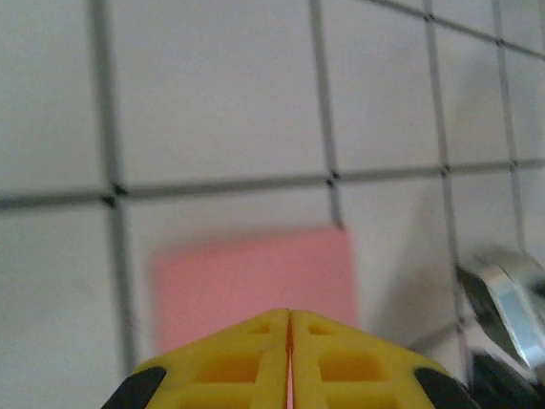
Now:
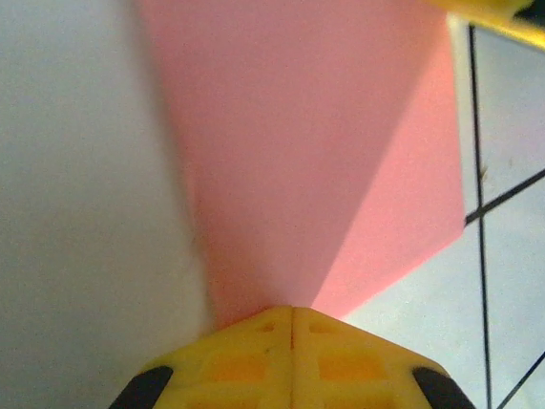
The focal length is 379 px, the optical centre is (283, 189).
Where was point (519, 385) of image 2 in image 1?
out of view
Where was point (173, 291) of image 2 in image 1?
out of view
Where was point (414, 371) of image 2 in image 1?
on the gripper
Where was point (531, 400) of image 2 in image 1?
out of view
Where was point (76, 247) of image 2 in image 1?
out of view
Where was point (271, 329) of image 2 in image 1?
on the gripper
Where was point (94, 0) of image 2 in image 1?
out of view
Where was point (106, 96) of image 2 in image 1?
out of view
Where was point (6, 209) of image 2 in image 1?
out of view
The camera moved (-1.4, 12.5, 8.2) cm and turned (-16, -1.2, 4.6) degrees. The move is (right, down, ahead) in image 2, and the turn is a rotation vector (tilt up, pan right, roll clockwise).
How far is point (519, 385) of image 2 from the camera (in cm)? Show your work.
Match in image 1: out of view, so can't triangulate
Depth by eye ~ 18.6 cm
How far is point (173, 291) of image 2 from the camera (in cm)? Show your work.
Match in image 1: out of view, so can't triangulate
Depth by eye ~ 7.7 cm
